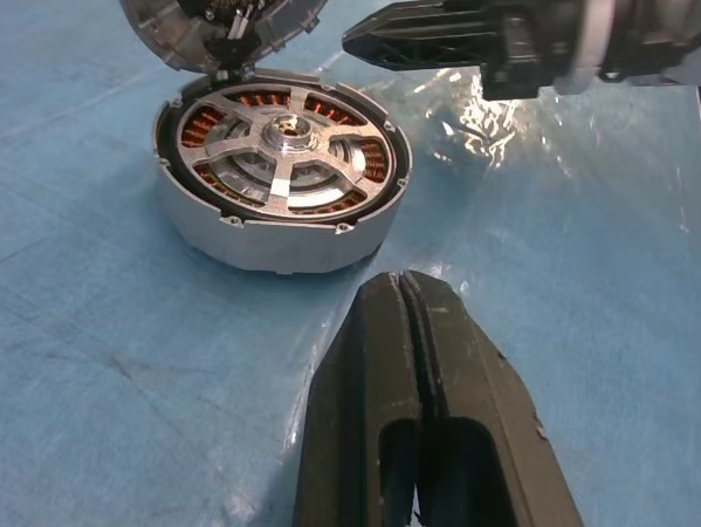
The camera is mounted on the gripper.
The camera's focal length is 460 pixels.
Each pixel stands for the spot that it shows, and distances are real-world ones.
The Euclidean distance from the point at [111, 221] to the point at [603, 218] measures 0.224 m.
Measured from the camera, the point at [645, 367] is 0.177 m away.
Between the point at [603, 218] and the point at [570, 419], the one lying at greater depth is the point at [603, 218].
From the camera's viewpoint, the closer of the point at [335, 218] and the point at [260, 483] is the point at [260, 483].
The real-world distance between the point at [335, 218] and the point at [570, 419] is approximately 0.105 m.
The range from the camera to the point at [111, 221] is 0.170 m.
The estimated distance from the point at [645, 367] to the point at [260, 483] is 0.149 m.
